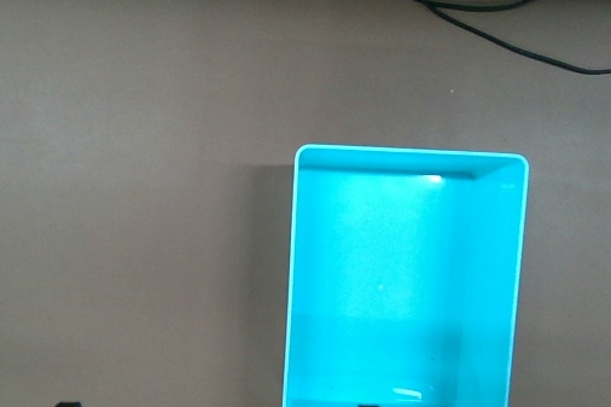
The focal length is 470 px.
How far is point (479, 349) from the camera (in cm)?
53.5
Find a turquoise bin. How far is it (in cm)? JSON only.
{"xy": [406, 244], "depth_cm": 58.3}
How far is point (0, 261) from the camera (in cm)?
59.2
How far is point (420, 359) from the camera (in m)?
0.592
